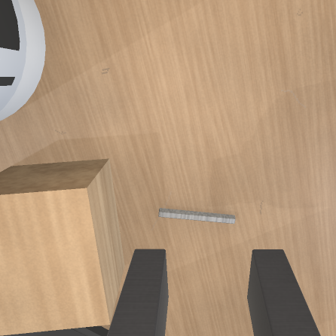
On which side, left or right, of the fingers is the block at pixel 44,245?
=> Left
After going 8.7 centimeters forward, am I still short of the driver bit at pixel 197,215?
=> No
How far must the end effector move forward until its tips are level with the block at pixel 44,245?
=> 0.7 centimeters
